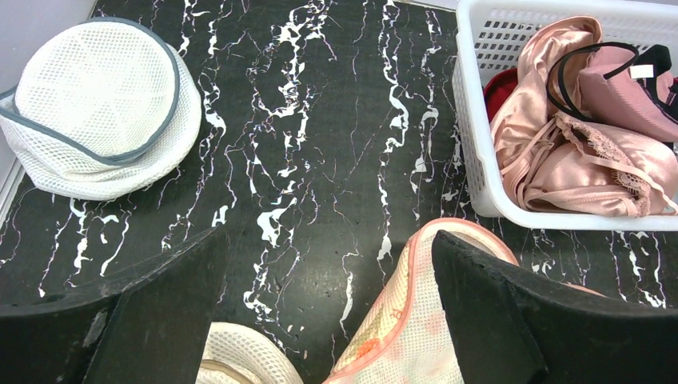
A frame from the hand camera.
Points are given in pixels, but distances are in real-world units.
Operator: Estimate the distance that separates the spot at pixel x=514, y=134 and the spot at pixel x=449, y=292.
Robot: 30 cm
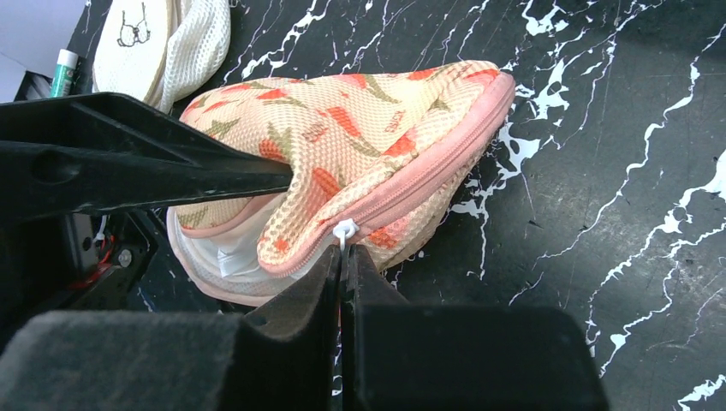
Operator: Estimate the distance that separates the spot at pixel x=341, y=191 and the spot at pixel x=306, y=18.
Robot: 25 cm
